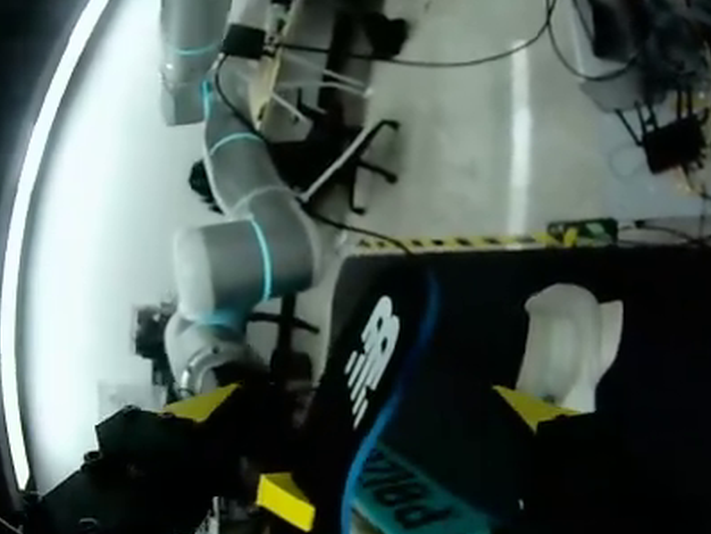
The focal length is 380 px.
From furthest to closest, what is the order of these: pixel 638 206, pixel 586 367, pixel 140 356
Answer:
pixel 140 356
pixel 638 206
pixel 586 367

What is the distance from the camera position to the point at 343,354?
7.70 inches

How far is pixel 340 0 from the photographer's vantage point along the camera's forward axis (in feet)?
10.92

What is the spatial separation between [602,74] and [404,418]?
98.1 centimetres

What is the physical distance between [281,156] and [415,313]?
7.401 ft

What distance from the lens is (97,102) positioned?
244.9 cm

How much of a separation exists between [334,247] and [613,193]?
211.1cm

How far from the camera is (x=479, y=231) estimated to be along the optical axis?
62.67 inches

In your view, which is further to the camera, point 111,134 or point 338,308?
point 111,134

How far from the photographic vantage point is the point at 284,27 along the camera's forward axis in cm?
271.4

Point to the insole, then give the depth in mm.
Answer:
(358, 427), 163 mm

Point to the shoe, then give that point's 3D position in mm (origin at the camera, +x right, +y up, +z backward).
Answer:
(576, 347), at (230, -87, -342)

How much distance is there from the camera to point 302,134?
2.90 meters

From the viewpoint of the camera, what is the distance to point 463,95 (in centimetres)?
177.8

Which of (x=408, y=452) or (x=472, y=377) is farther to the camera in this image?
(x=408, y=452)

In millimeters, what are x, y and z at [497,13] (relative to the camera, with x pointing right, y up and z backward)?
(755, 1354, -1584)

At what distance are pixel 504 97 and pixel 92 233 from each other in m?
3.03

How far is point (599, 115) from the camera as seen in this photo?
3.188 ft

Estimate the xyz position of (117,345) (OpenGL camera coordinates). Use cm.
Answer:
(-194.1, -65.9, -258.9)
